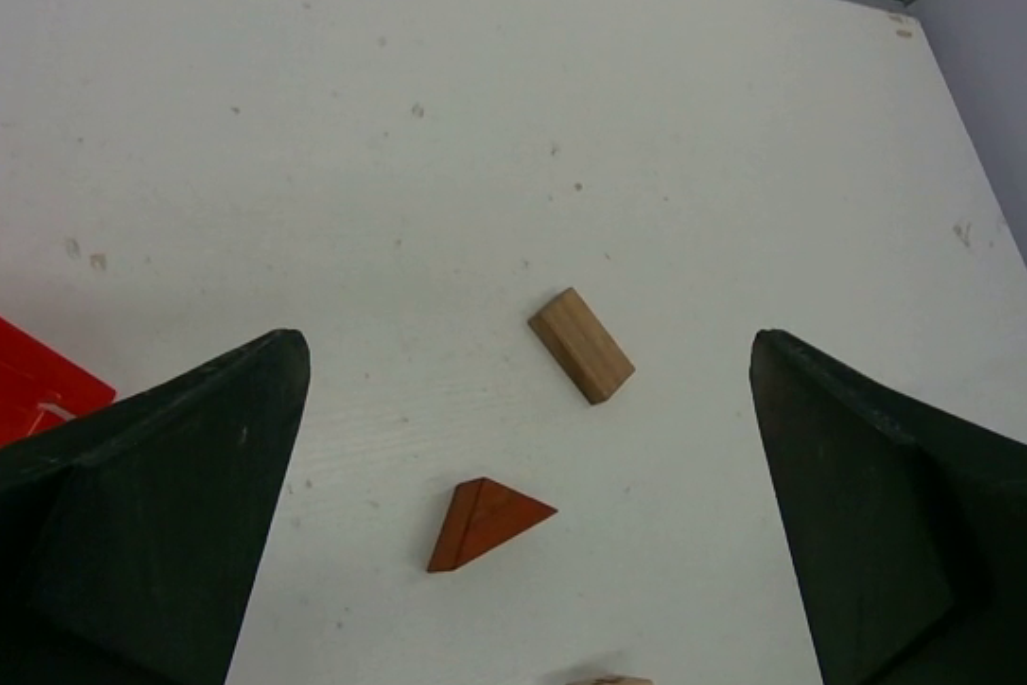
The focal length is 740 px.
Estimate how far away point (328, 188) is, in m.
0.37
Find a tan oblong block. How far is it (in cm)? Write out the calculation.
Position in the image: (581, 345)
Opposite edges: (547, 301), (616, 389)
Size in the image = √((616 - 547)² + (389 - 301)²) = 112 px
Actual size ≈ 6.1 cm
Distance from the camera = focal length × actual size / size in the image = 740 × 6.1 / 112 = 40.3 cm
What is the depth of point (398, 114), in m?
0.41
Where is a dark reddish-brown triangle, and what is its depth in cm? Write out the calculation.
Position in the image: (490, 525)
Opposite edges: (459, 483), (495, 546)
Size in the image = √((495 - 459)² + (546 - 483)²) = 73 px
Actual size ≈ 3.4 cm
Distance from the camera = focal length × actual size / size in the image = 740 × 3.4 / 73 = 34.5 cm
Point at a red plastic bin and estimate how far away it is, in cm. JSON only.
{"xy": [4, 388], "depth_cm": 24.8}
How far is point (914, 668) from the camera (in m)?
0.08
